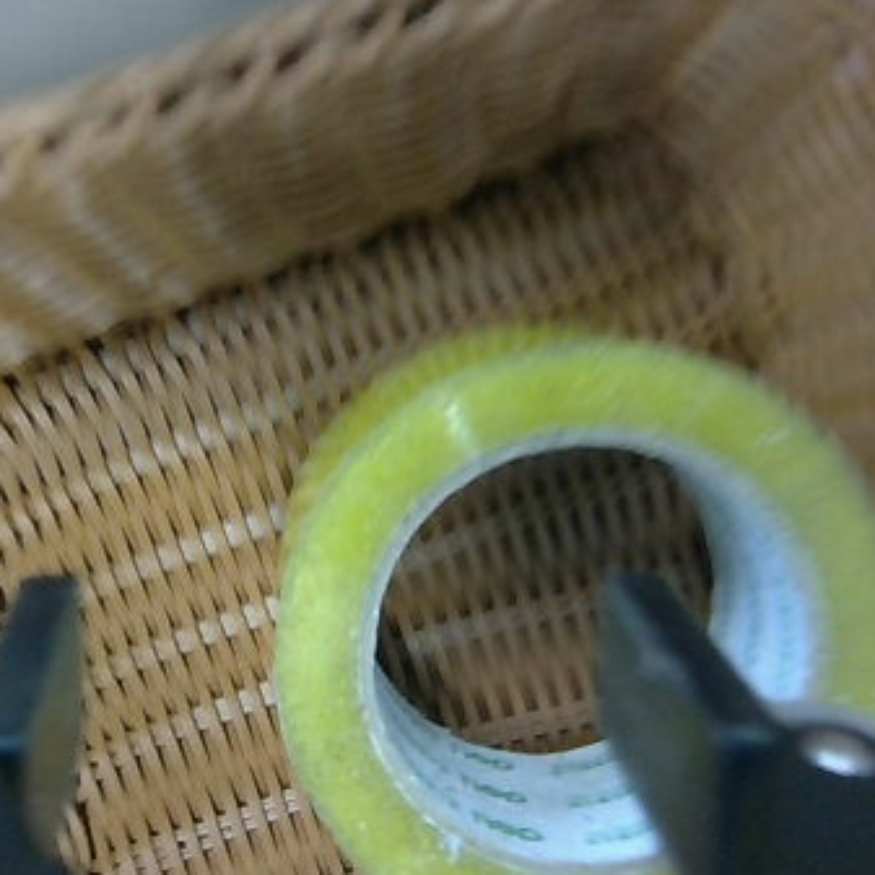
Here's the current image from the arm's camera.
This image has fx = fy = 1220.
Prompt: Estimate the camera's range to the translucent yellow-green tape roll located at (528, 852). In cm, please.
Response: 21.2

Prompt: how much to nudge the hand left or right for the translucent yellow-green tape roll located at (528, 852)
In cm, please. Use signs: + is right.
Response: 3.5

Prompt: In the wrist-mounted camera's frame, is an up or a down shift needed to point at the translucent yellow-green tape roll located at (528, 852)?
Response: down

